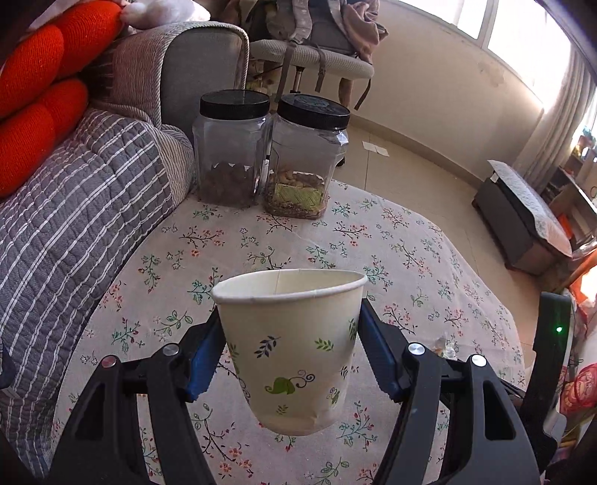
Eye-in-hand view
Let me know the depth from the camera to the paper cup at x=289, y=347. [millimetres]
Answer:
82 mm.
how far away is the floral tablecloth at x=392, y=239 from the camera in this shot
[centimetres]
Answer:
35.1 cm.
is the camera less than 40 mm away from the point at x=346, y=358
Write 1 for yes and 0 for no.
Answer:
0
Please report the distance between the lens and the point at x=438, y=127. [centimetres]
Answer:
126.8 cm.
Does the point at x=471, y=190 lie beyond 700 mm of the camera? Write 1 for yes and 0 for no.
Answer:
1
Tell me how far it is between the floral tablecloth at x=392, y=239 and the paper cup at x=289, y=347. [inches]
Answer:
12.5 in.
